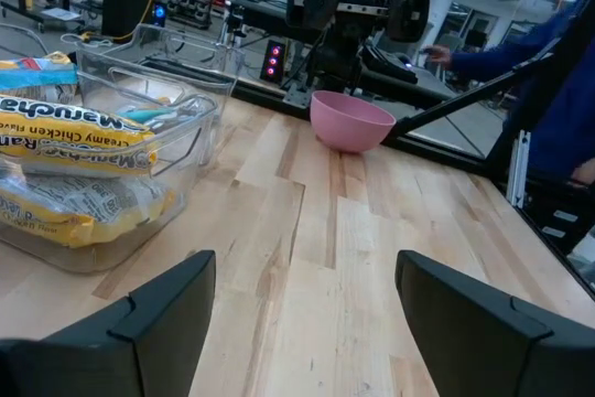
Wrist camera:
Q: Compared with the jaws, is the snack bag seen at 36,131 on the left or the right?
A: Left.
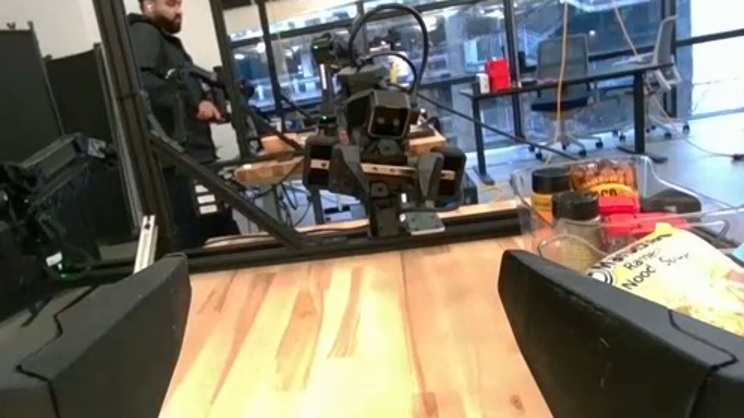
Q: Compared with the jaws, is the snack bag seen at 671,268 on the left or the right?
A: Right.
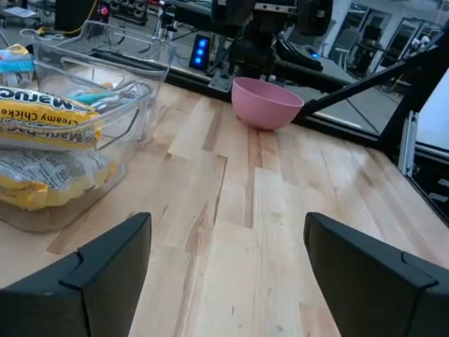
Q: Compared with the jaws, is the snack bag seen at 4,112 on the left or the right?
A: Left.
